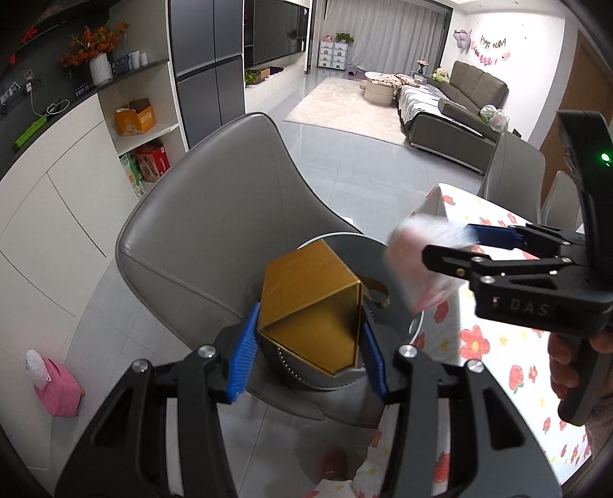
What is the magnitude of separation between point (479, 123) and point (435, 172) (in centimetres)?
84.1

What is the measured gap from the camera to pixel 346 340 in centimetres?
11.6

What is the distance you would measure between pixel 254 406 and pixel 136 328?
0.686 m

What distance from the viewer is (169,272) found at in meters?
0.238

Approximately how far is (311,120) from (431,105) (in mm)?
1355

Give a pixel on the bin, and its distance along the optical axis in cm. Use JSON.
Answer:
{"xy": [369, 249], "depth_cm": 39.1}

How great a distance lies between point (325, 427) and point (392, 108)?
3615 mm

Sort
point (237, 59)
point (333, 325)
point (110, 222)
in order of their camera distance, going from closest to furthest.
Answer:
point (333, 325), point (110, 222), point (237, 59)

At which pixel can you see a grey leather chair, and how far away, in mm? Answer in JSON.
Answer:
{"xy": [215, 226], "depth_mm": 313}

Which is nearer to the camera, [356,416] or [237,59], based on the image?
[356,416]

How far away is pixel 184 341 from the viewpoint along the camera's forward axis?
0.827 ft

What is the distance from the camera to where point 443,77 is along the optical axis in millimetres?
2842

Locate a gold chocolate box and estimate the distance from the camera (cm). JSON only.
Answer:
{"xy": [312, 313], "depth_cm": 10.9}

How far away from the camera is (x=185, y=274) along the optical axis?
0.261 m

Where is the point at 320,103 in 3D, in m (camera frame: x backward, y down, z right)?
(-2.630, -1.886, 0.151)

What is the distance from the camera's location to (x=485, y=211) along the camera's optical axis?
1.497ft

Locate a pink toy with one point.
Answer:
(57, 387)

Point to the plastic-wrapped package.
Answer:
(417,264)

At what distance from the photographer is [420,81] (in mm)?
2738

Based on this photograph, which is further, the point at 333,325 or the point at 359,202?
the point at 359,202

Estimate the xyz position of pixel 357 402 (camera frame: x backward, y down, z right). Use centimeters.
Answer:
(-45.2, 35.4, 11.3)

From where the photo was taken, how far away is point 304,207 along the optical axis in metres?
0.517
